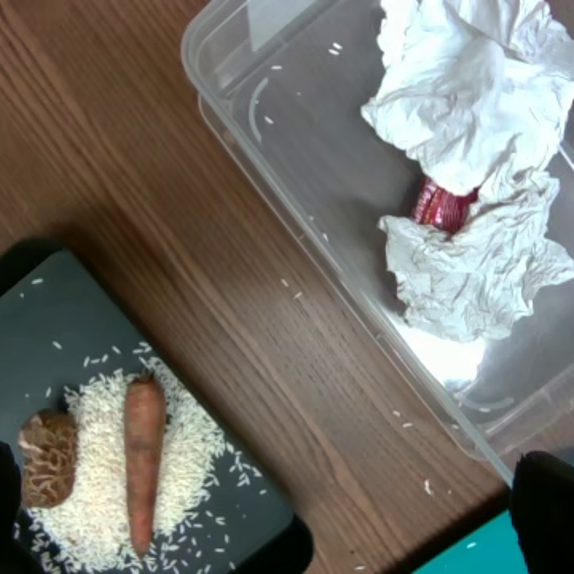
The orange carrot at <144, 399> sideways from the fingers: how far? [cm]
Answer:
7.7 cm left
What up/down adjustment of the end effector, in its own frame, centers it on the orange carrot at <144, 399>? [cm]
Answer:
13.4 cm down
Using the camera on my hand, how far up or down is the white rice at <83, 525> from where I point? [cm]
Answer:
23.0 cm down
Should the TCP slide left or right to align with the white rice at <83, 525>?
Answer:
left
